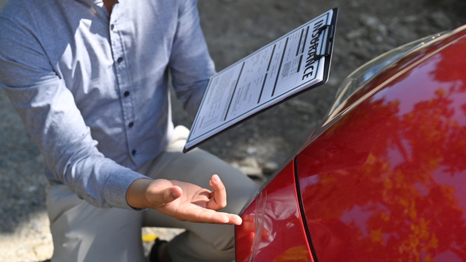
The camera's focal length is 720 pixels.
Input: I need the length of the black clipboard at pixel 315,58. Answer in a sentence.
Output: It's about 12.2in long.
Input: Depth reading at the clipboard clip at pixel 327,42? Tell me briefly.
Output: Approximately 44.3in.
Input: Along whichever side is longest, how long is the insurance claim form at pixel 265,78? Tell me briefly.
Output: Looks like 12.8in.
